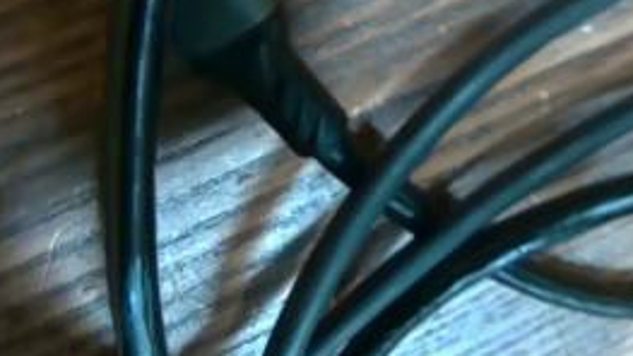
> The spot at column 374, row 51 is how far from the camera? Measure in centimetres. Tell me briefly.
The camera is separated from the spot at column 374, row 51 by 8.5 centimetres.
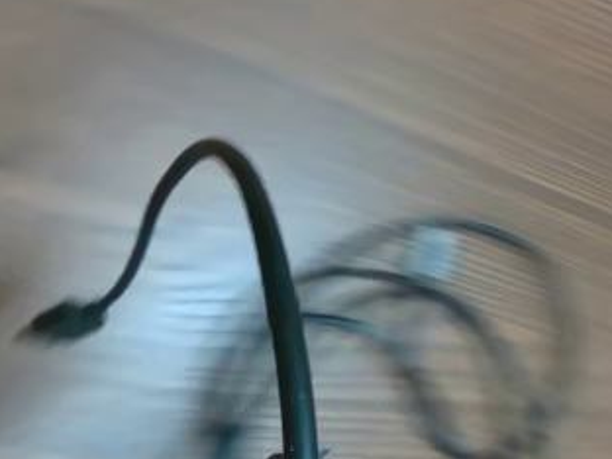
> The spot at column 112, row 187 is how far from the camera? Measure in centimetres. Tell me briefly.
The camera is separated from the spot at column 112, row 187 by 30.2 centimetres.
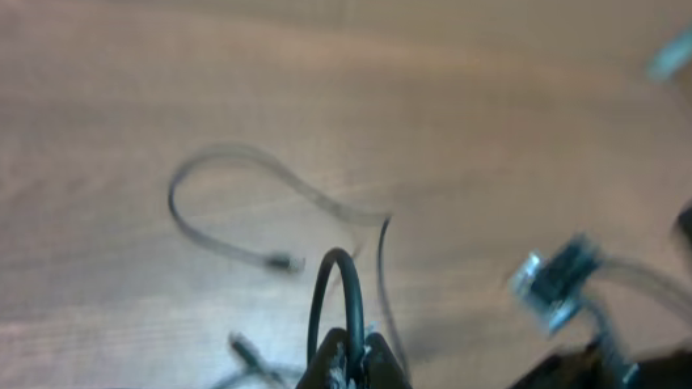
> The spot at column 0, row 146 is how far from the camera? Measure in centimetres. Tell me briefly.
The camera is separated from the spot at column 0, row 146 by 37.7 centimetres.
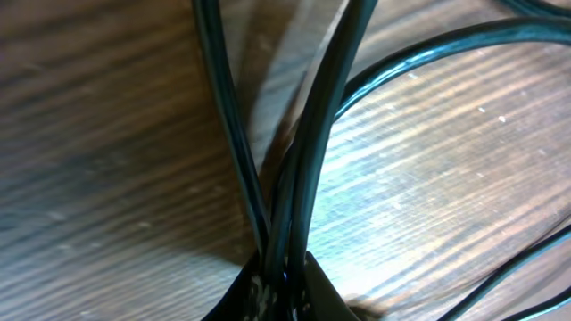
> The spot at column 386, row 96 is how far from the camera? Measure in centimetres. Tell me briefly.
The camera is separated from the spot at column 386, row 96 by 7.7 centimetres.
